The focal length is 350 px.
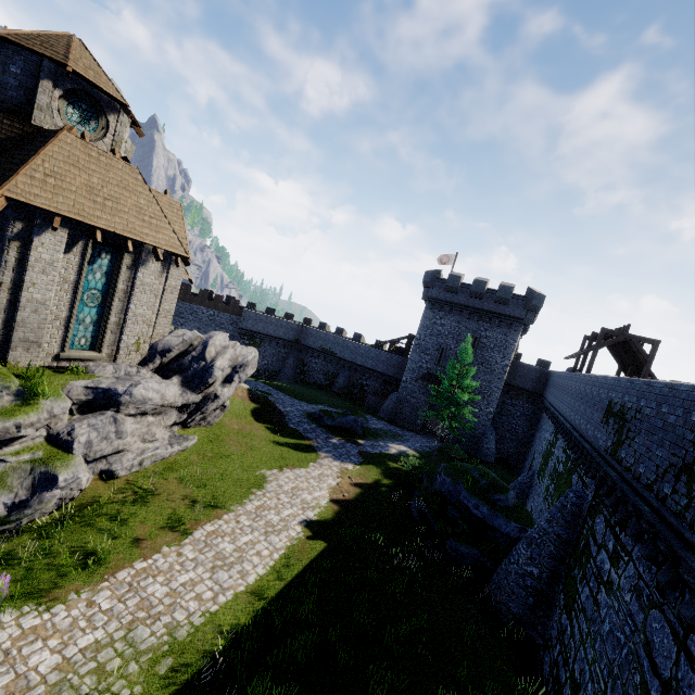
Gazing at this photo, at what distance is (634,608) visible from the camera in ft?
24.5

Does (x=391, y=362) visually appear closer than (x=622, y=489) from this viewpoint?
No

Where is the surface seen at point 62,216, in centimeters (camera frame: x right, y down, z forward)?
(-1045, -480, 1273)

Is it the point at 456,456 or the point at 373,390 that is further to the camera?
the point at 373,390

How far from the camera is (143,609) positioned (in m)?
9.66

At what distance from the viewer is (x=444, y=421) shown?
89.6 feet

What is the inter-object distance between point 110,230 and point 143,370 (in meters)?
6.25

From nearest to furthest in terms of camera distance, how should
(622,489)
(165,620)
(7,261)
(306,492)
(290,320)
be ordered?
1. (622,489)
2. (165,620)
3. (7,261)
4. (306,492)
5. (290,320)

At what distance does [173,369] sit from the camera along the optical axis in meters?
18.0

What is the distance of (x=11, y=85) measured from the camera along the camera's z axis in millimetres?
13875

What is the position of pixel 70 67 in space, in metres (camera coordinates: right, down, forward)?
(-11.30, -11.39, 14.15)

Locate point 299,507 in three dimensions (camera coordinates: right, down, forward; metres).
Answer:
(-2.32, 7.68, 16.67)

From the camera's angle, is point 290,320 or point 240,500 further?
point 290,320

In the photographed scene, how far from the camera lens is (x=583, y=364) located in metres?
25.1

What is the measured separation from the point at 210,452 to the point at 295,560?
7.79 metres

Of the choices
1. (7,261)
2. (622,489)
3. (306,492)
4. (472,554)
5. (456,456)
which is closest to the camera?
(622,489)

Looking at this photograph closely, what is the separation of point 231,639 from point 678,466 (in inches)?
456

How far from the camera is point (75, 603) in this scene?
927 cm

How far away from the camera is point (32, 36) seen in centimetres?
1433

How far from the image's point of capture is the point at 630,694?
21.8 ft

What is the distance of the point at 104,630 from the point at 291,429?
17.6 meters

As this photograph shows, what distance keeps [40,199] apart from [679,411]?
1925cm

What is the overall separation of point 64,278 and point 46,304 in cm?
121
